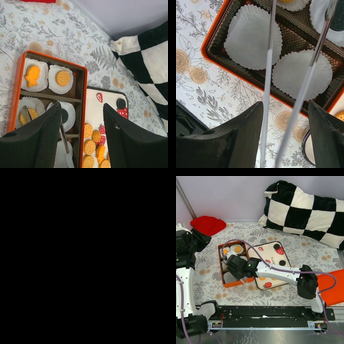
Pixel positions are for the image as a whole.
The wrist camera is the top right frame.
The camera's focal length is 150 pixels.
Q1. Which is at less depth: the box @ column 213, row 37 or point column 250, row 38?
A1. The box @ column 213, row 37

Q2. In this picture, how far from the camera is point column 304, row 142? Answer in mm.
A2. 264 mm

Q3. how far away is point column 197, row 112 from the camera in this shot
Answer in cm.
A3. 29.6 cm

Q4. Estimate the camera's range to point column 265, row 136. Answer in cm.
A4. 28.5 cm

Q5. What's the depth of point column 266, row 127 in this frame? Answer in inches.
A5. 11.1 in

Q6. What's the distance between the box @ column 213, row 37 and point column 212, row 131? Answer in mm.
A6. 168 mm

